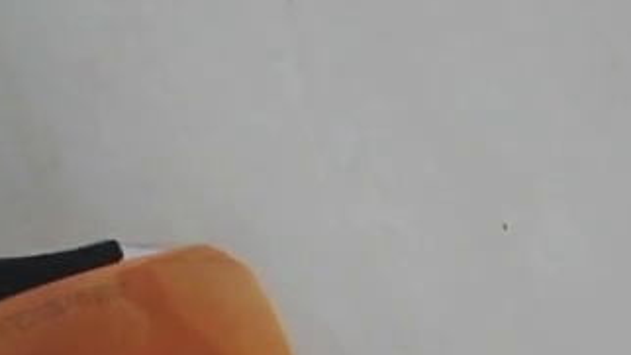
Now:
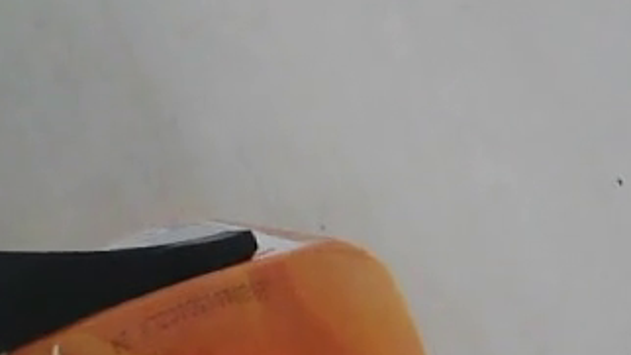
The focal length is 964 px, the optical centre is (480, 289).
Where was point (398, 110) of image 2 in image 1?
[290, 153]
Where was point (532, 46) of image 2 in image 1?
[421, 94]
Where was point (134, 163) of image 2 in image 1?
[17, 201]
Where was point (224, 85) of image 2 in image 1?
[113, 125]
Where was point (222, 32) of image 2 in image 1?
[112, 73]
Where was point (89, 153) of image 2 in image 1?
out of view
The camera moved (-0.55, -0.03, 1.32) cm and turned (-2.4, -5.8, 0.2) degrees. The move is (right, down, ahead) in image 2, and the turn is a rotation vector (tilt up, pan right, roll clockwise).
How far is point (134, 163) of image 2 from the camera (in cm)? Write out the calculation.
Match in image 1: (17, 201)
Lens distortion: small
With the camera's turn undone = (17, 201) rotated by (2.4, 5.8, -0.2) degrees = (130, 166)
Shift in x = 130 - 134 = -4 px, too small to triangulate
Depth by eye ≈ 38.4 cm
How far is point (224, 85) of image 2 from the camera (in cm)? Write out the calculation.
Match in image 1: (113, 125)
Lens distortion: small
With the camera's turn undone = (113, 125) rotated by (2.4, 5.8, -0.2) degrees = (218, 90)
Shift in x = 218 - 224 = -6 px, too small to triangulate
Depth by eye ≈ 40.1 cm
